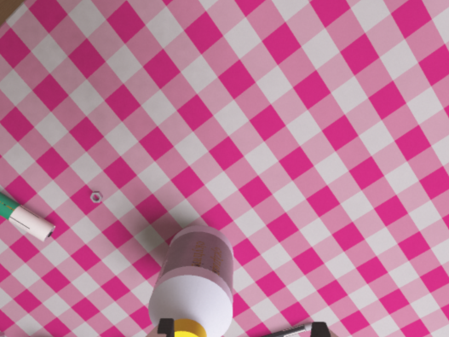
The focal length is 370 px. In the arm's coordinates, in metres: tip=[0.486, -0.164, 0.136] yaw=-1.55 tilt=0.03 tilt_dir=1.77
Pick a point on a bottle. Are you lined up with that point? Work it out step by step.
Bottle: at (195, 292)
Spot straight below the gripper: (239, 193)
Offset right in the picture ~ -0.031 m
Offset up in the picture ~ -0.041 m
Picture right, in the arm's axes = (cos(yaw), sin(yaw)) = (cos(-1.55), sin(-1.55)) = (0.021, -1.000)
Picture up, in the arm's axes = (-sin(yaw), cos(yaw)) = (1.000, 0.021)
Move = offset right * picture right + offset up * picture up = -0.031 * (0.021, -1.000) + (-0.041) * (1.000, 0.021) = (-0.042, 0.030) m
Target = tip + move = (0.486, -0.164) + (-0.042, 0.030) = (0.444, -0.134) m
Distance to move = sqrt((-0.042)**2 + 0.030**2) = 0.052 m
Lined up (within 0.02 m)? 0.052 >= 0.02, so no
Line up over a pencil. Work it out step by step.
Pencil: at (273, 336)
Spot straight below the gripper: (239, 193)
Offset right in the picture ~ 0.041 m
Offset up in the picture ~ -0.156 m
Picture right, in the arm's axes = (cos(yaw), sin(yaw)) = (cos(-1.55), sin(-1.55)) = (0.021, -1.000)
Picture up, in the arm's axes = (-sin(yaw), cos(yaw)) = (1.000, 0.021)
Move = offset right * picture right + offset up * picture up = 0.041 * (0.021, -1.000) + (-0.156) * (1.000, 0.021) = (-0.155, -0.044) m
Target = tip + move = (0.486, -0.164) + (-0.155, -0.044) = (0.331, -0.208) m
Distance to move = sqrt((-0.155)**2 + (-0.044)**2) = 0.161 m
Lined up to begin with (within 0.02 m)? 0.161 >= 0.02, so no
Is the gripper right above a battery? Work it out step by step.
Battery: at (18, 214)
Spot straight below the gripper: (239, 193)
Offset right in the picture ~ -0.206 m
Offset up in the picture ~ -0.021 m
Picture right, in the arm's axes = (cos(yaw), sin(yaw)) = (cos(-1.55), sin(-1.55)) = (0.021, -1.000)
Picture up, in the arm's axes = (-sin(yaw), cos(yaw)) = (1.000, 0.021)
Move = offset right * picture right + offset up * picture up = -0.206 * (0.021, -1.000) + (-0.021) * (1.000, 0.021) = (-0.025, 0.206) m
Target = tip + move = (0.486, -0.164) + (-0.025, 0.206) = (0.461, 0.042) m
Distance to move = sqrt((-0.025)**2 + 0.206**2) = 0.208 m
Lined up (within 0.02 m)? 0.208 >= 0.02, so no
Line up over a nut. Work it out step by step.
Nut: at (93, 196)
Spot straight below the gripper: (239, 193)
Offset right in the picture ~ -0.138 m
Offset up in the picture ~ -0.006 m
Picture right, in the arm's axes = (cos(yaw), sin(yaw)) = (cos(-1.55), sin(-1.55)) = (0.021, -1.000)
Picture up, in the arm's axes = (-sin(yaw), cos(yaw)) = (1.000, 0.021)
Move = offset right * picture right + offset up * picture up = -0.138 * (0.021, -1.000) + (-0.006) * (1.000, 0.021) = (-0.009, 0.138) m
Target = tip + move = (0.486, -0.164) + (-0.009, 0.138) = (0.477, -0.026) m
Distance to move = sqrt((-0.009)**2 + 0.138**2) = 0.138 m
Lined up to begin with (within 0.02 m)? 0.138 >= 0.02, so no
